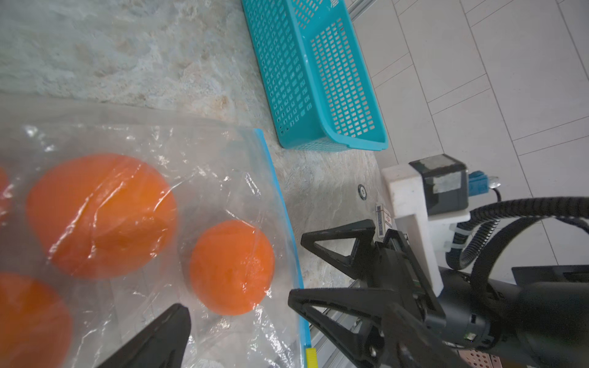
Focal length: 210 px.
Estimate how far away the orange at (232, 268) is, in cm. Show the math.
Real size ≈ 7.6 cm
Endpoints: (191, 256), (271, 280)
Apparent size = √((271 − 191)² + (280 − 256)²) = 84 px
Distance = focal length × real size ÷ apparent size = 210 × 7.6 ÷ 84 = 19.0 cm
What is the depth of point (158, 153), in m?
0.209
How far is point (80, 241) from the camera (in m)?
0.118
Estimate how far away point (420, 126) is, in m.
0.636
